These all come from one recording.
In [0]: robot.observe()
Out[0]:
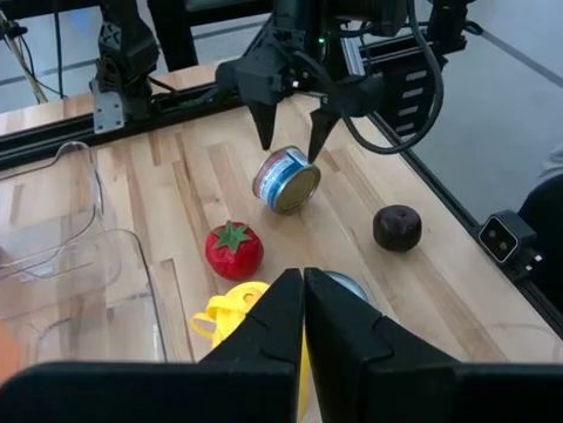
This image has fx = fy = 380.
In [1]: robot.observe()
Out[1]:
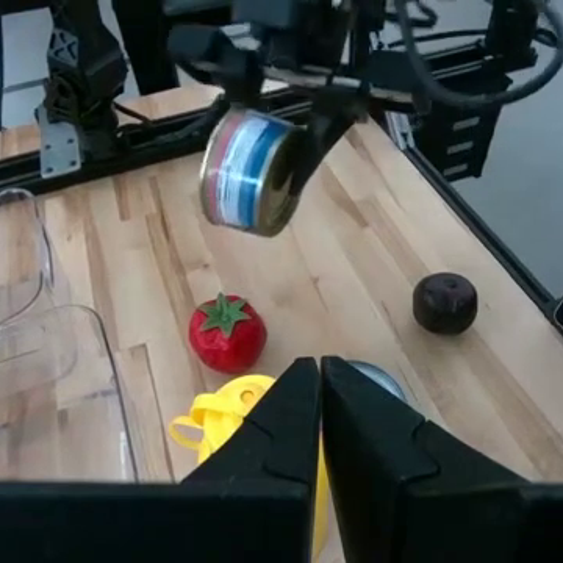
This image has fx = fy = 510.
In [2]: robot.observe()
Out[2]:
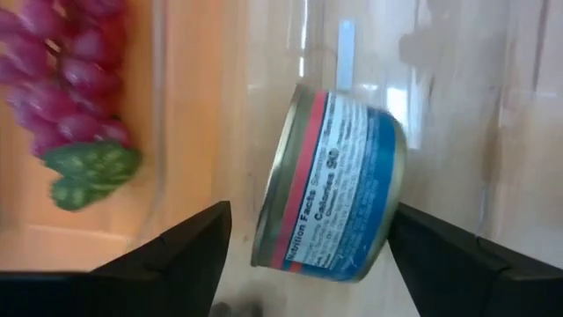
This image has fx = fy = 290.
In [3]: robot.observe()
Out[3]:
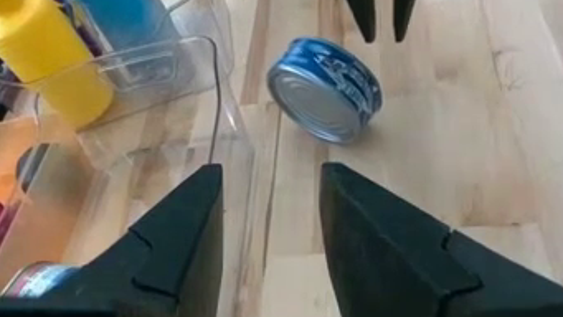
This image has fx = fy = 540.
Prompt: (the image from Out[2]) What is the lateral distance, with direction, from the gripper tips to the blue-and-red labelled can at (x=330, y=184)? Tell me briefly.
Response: 5mm to the right, more or less.

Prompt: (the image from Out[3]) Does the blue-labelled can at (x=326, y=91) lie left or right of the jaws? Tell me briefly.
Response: Should be right.

